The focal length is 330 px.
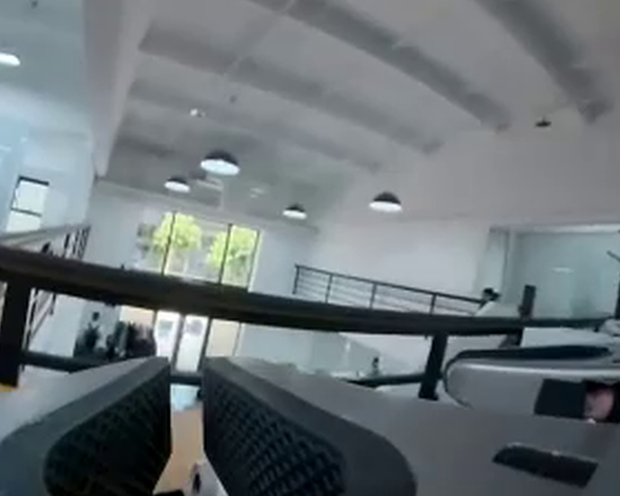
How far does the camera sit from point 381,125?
603.2 centimetres

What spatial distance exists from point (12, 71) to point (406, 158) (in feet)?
24.605

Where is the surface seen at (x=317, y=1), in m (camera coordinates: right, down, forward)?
(0.282, -2.785, 3.372)

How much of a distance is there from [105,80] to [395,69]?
11.934 feet

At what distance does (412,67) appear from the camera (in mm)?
4340

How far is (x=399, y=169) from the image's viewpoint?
710.4 cm

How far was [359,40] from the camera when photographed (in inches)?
149.80

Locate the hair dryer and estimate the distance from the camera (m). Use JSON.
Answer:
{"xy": [207, 488], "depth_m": 0.435}

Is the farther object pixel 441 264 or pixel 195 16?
pixel 441 264

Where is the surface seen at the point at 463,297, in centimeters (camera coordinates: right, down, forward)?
(269.8, 88.7, 615.8)

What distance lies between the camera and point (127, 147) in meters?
5.863

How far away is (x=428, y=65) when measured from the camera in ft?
14.724

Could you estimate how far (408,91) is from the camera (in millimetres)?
5108

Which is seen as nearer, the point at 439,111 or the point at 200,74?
the point at 200,74

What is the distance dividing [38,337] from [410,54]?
5.234 metres

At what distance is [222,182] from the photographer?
675.3cm

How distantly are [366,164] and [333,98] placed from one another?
219.5cm

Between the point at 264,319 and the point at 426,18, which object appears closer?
the point at 264,319
